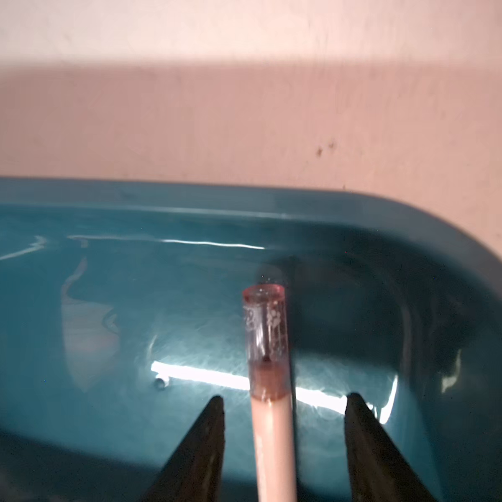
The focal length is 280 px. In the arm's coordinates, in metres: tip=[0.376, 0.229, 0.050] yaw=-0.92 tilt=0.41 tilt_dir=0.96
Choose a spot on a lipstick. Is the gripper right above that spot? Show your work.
Lipstick: at (268, 343)
Spot straight below the gripper: (303, 365)
Gap right in the picture ≈ -0.013 m
Gap up in the picture ≈ 0.012 m
Picture right, in the arm's axes = (cos(yaw), sin(yaw)) = (cos(-0.92), sin(-0.92)) = (0.606, -0.796)
Picture up, in the arm's axes = (-sin(yaw), cos(yaw)) = (0.796, 0.606)
Move = gap right × picture right + gap up × picture up = -0.013 × (0.606, -0.796) + 0.012 × (0.796, 0.606) = (0.002, 0.018) m
Goal = tip + move = (0.376, 0.229) + (0.002, 0.018) = (0.378, 0.247) m
Distance to move = √(0.002² + 0.018²) = 0.018 m
Lined up (within 0.02 m)? 0.018 < 0.02, so yes
